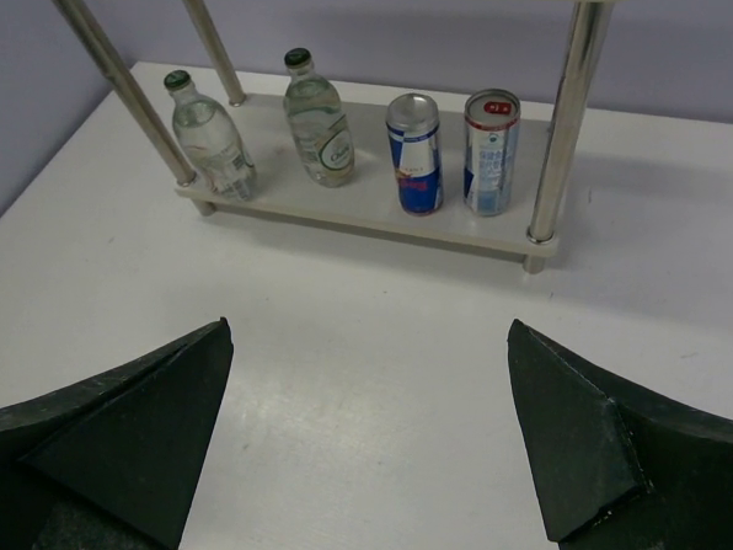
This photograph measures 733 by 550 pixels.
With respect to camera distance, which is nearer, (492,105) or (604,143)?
(492,105)

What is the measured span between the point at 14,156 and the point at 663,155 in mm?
976

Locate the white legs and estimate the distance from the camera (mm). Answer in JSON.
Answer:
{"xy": [558, 116], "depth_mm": 375}

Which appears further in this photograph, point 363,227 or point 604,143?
point 604,143

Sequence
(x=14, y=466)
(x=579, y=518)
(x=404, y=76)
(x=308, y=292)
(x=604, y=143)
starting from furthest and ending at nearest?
(x=404, y=76)
(x=604, y=143)
(x=308, y=292)
(x=579, y=518)
(x=14, y=466)

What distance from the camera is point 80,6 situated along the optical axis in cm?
45.5

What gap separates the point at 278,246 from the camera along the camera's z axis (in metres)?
0.653

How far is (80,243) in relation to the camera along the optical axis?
719 millimetres

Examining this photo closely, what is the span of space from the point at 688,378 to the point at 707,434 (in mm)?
511

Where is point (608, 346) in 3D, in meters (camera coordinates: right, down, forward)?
(0.261, 0.077, 0.510)

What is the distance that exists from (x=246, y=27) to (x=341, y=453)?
2.235 feet

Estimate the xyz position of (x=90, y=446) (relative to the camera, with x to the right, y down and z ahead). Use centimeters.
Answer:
(-4.5, 2.8, 8.1)

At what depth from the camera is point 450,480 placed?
469mm

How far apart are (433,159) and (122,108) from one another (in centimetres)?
66.2

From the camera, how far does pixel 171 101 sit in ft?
2.832

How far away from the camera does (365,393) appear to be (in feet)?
1.737

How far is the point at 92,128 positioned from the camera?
2.825 feet

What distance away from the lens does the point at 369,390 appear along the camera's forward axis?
53.0cm
